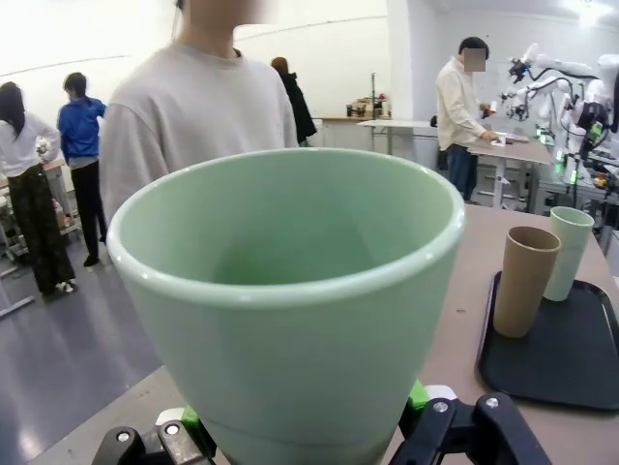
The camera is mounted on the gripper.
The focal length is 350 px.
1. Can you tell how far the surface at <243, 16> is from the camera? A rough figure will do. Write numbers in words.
five hundred six millimetres
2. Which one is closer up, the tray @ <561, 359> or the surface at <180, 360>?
the surface at <180, 360>
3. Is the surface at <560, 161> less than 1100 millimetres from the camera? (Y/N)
N
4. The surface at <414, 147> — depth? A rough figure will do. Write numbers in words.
three thousand eight hundred ninety millimetres
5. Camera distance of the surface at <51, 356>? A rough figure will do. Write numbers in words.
one thousand six hundred sixty-nine millimetres
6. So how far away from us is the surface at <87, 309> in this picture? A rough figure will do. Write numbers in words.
two thousand one hundred fifty-three millimetres
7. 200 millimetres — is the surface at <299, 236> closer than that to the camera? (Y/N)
Y
